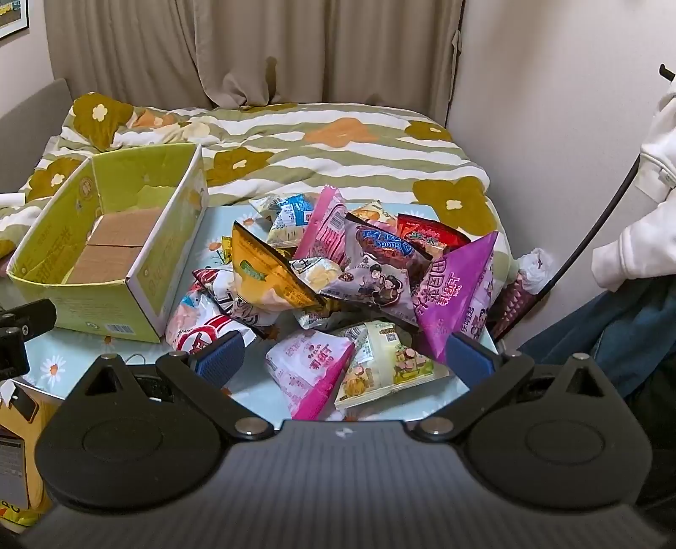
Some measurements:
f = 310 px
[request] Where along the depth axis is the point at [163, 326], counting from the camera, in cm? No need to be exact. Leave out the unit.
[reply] 36
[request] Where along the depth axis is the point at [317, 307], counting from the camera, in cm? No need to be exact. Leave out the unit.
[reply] 33
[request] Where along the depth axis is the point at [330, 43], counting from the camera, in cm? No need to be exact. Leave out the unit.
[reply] 125
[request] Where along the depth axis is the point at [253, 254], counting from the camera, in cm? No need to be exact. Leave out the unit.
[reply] 30
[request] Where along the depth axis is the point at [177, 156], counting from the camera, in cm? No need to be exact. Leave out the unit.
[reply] 48
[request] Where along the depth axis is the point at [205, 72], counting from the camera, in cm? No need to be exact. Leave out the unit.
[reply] 114
